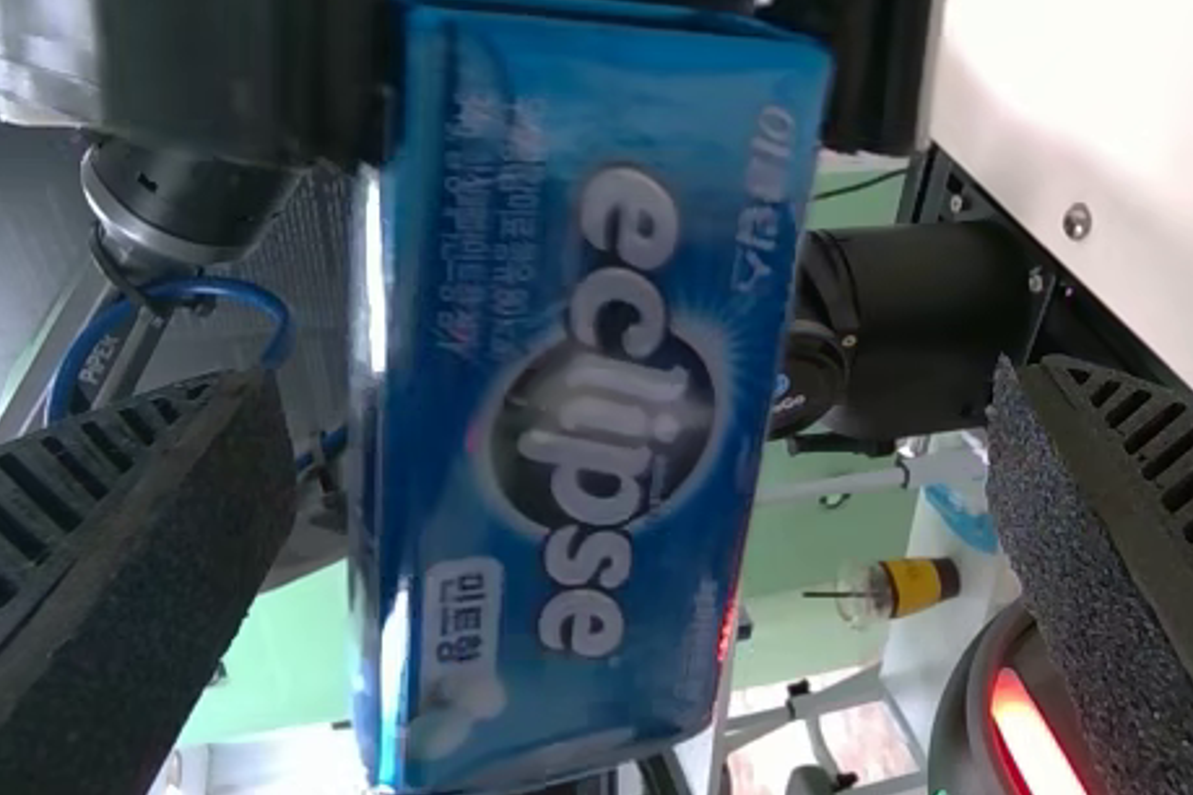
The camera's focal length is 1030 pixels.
Quick check: the blue box wider than 0.02 m? Return a boolean.
True

